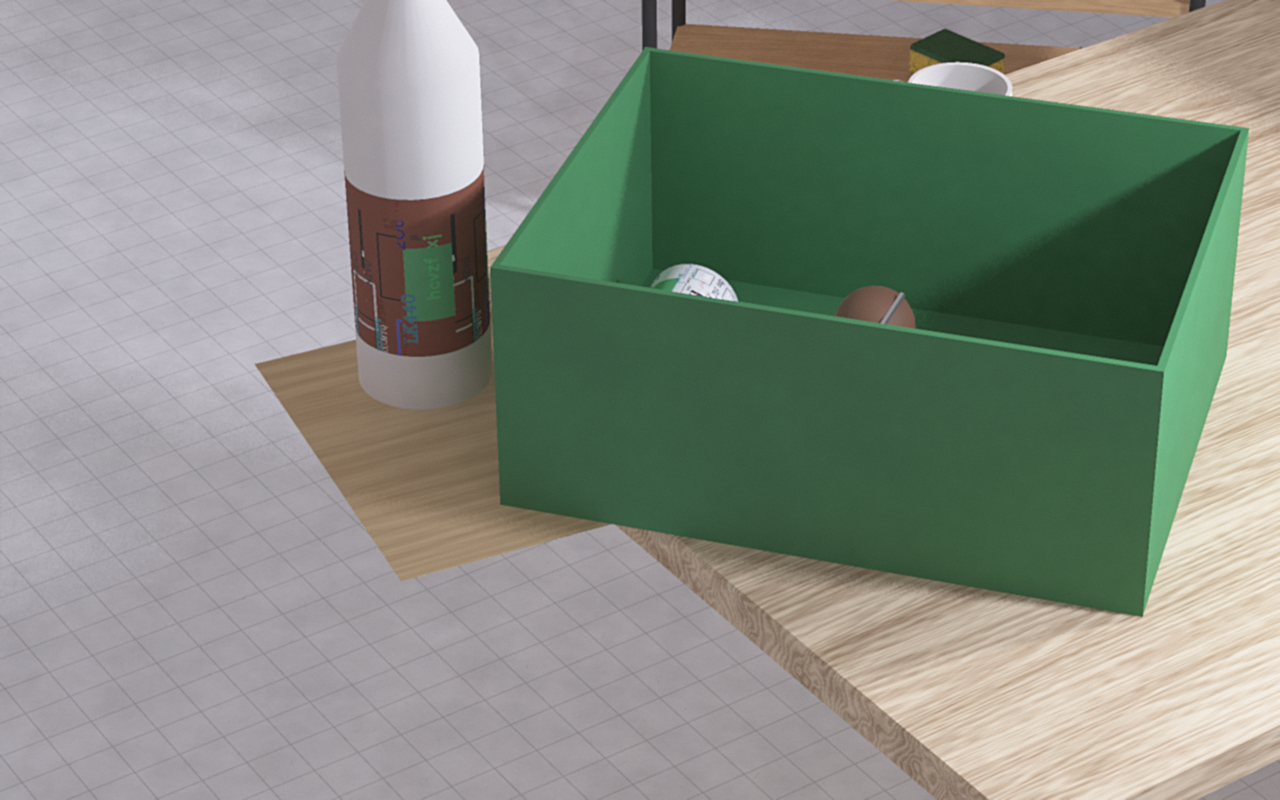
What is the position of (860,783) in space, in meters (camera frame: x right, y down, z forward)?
(0.185, 0.322, 2.748)

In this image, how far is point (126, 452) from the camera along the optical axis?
3183 millimetres

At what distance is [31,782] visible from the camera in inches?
108.77

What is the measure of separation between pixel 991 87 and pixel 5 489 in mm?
1209

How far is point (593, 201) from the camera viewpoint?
209.7cm

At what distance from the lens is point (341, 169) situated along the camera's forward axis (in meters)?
3.658

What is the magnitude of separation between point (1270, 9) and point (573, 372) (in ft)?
2.896

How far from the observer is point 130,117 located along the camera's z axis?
376.8cm

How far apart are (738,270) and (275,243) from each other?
1.367 metres

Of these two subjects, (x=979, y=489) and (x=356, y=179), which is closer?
(x=979, y=489)

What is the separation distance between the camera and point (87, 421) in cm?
323.1

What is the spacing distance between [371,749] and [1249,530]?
102.6 centimetres

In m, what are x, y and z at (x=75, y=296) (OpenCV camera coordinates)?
(-0.591, -0.108, 3.433)

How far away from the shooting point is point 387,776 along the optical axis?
2.763 metres

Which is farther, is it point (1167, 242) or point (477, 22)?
point (477, 22)

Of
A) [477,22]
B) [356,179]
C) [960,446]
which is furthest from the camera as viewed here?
[477,22]

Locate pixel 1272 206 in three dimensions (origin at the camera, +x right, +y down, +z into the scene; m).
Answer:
(0.449, -0.137, 2.325)

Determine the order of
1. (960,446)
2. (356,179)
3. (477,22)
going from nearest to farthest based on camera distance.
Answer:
(960,446), (356,179), (477,22)

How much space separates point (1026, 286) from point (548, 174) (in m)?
1.524

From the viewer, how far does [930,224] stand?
216.9 cm

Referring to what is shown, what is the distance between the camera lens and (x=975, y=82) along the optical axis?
2.344 m

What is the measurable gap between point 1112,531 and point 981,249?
329 millimetres

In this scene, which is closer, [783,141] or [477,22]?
[783,141]
